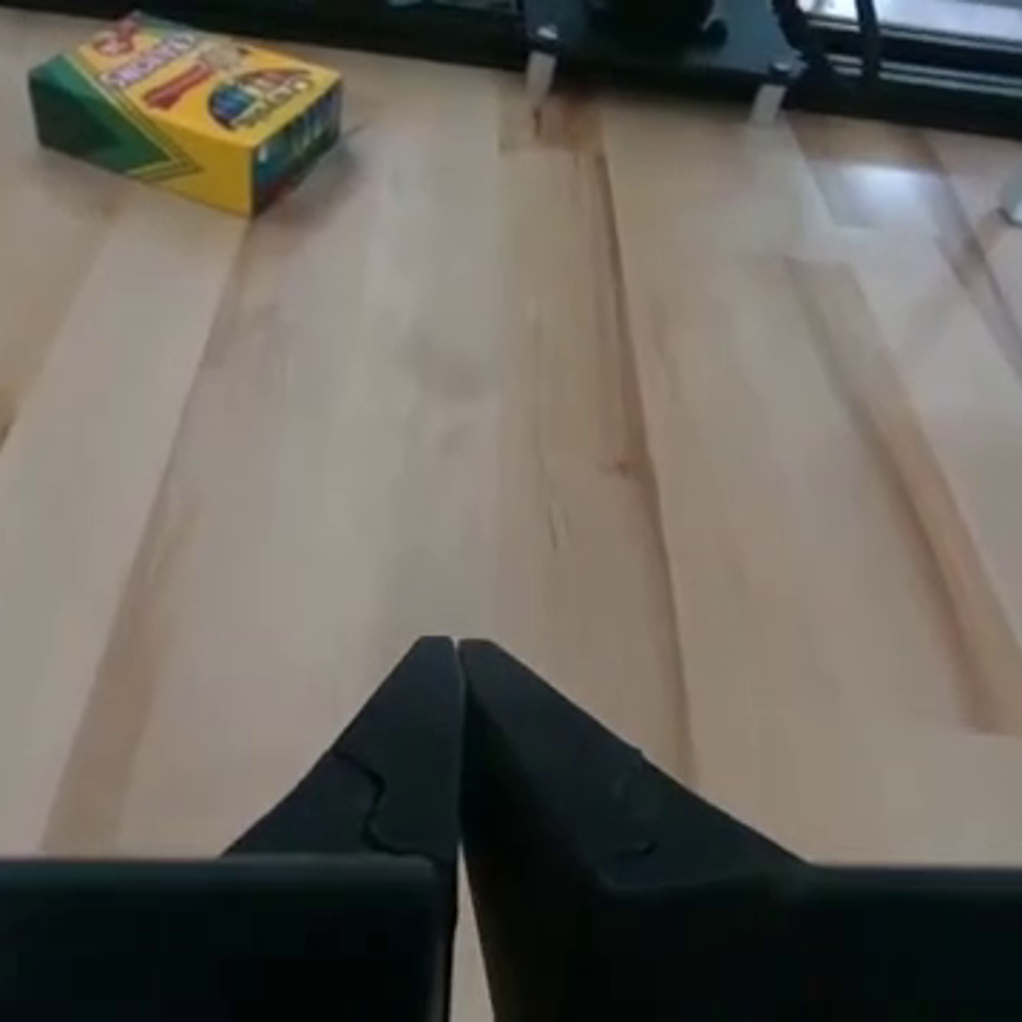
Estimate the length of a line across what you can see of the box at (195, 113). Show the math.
True size ≈ 10.7 cm
Edges: (45, 65), (320, 153)
Size in pixels = √((320 − 45)² + (153 − 65)²) = 289 px
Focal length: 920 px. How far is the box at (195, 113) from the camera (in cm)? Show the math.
Distance = focal length × true size ÷ size in pixels = 920 × 10.7 ÷ 289 = 34.1 cm
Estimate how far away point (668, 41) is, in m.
0.42
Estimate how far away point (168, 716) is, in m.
0.21
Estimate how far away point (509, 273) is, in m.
0.33
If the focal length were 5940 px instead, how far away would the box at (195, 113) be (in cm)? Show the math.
Distance = focal length × true size ÷ size in pixels = 5940 × 10.7 ÷ 289 = 219.9 cm
